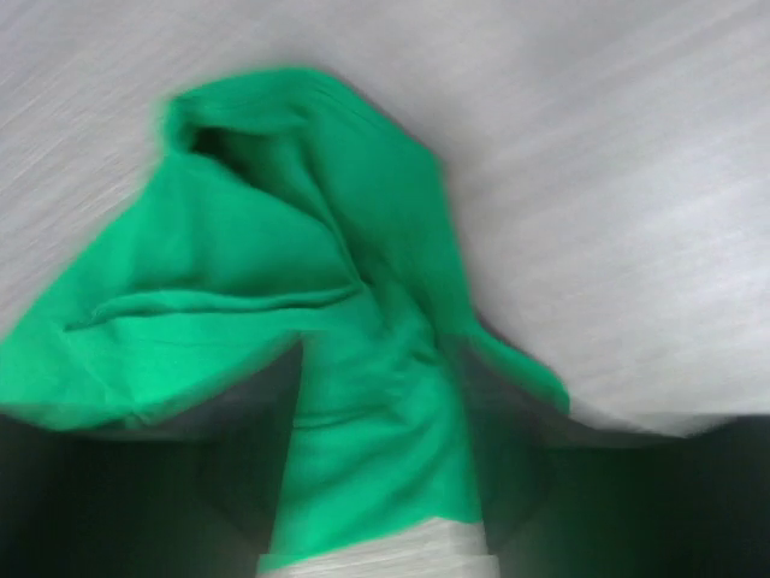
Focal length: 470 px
<question>Hey, is the green cloth at column 290, row 217 within 7 inches of your fingertips right now?</question>
<answer>Yes.</answer>
